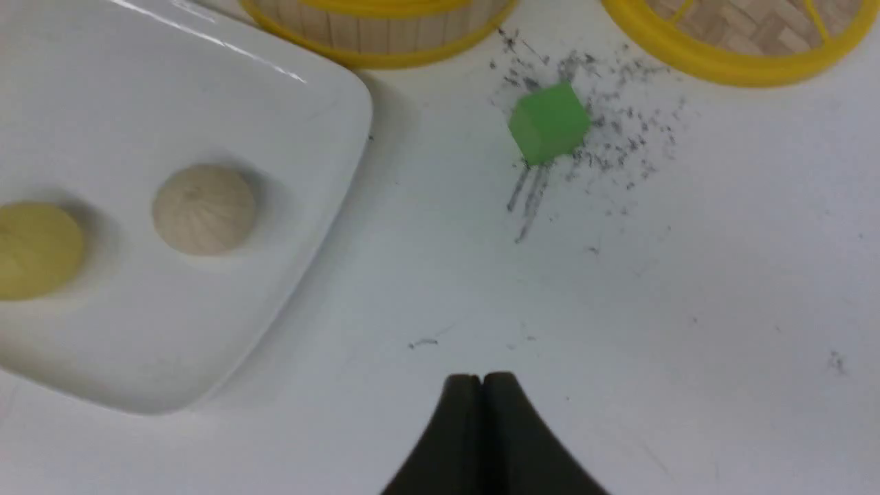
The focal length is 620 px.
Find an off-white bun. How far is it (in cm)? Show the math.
Location: (203, 205)
Edges: (204, 165), (204, 255)
Size in the image = 255 - 165 = 90 px
Physical size ≈ 4.8 cm
Depth = focal length × physical size / size in the image = 620 × 4.8 / 90 = 33.1 cm
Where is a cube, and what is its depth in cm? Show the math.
Location: (551, 117)
Edges: (516, 140), (582, 107)
Size in the image = √((582 - 516)² + (140 - 107)²) = 74 px
Physical size ≈ 4.5 cm
Depth = focal length × physical size / size in the image = 620 × 4.5 / 74 = 37.7 cm
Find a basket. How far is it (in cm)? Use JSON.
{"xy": [368, 33], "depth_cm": 37.5}
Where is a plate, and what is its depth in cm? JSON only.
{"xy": [151, 88], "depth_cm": 38.5}
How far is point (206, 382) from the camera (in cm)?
32.3
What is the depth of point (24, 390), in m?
0.326
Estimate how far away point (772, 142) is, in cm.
41.6
